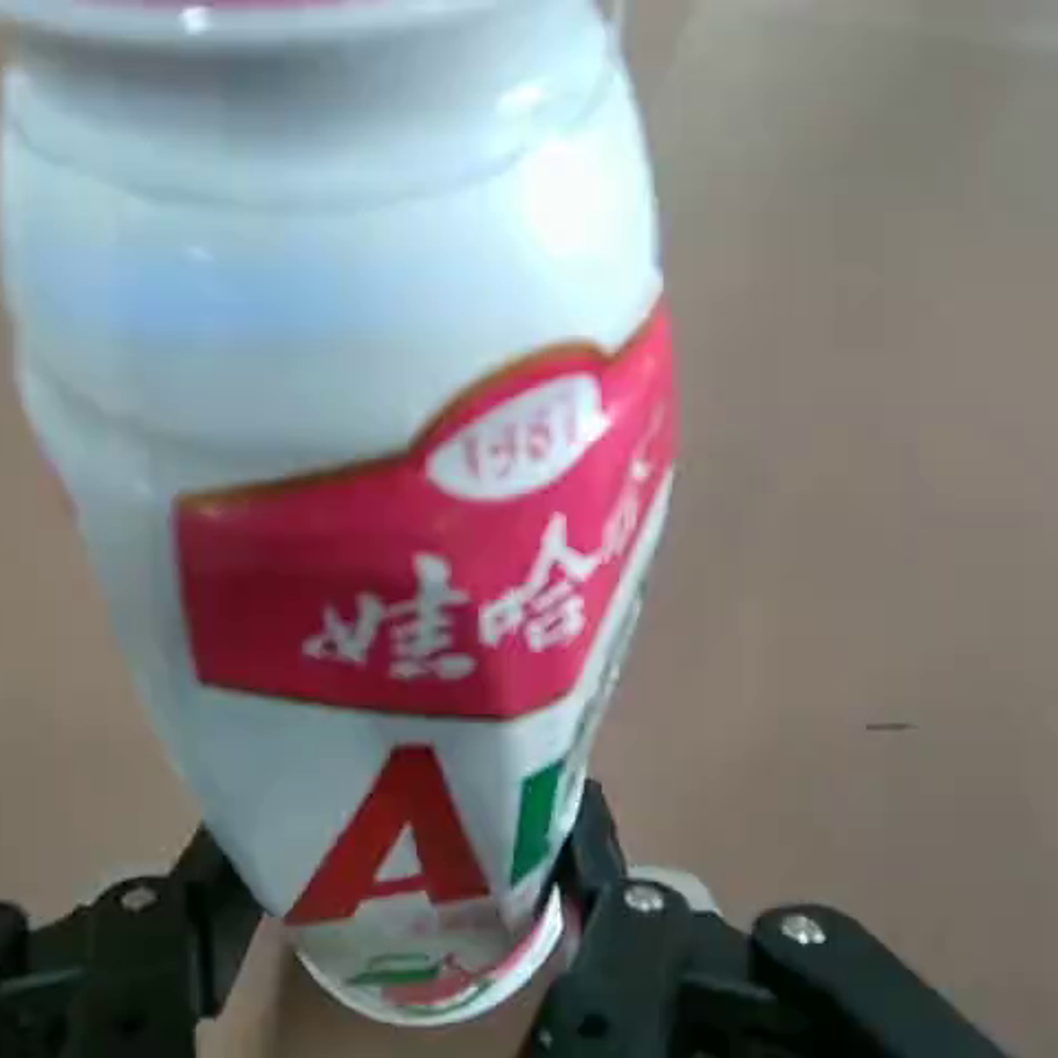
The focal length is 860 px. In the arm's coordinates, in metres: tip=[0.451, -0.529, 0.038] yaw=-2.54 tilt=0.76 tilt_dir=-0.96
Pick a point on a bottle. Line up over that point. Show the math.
Bottle: pixel (331, 274)
Going straight down, the gripper lands at: (419, 818)
Error right in the picture ≈ 0.004 m
Error up in the picture ≈ -0.006 m (as if seen from straight overhead; perspective puts the point's pixel above the landing spot)
Picture right, in the arm's axes = (cos(yaw), sin(yaw)) = (cos(-2.54), sin(-2.54)) = (-0.824, -0.566)
Picture up, in the arm's axes = (-sin(yaw), cos(yaw)) = (0.566, -0.824)
Move = error right × picture right + error up × picture up = 0.004 × (-0.824, -0.566) + (-0.006) × (0.566, -0.824) = (-0.007, 0.003) m
Goal = tip + move = (0.451, -0.529) + (-0.007, 0.003) = (0.444, -0.526) m
Length of the move = √((-0.007)² + 0.003²) = 0.008 m
Lined up before moving (within 0.02 m)? 0.008 < 0.02, so yes
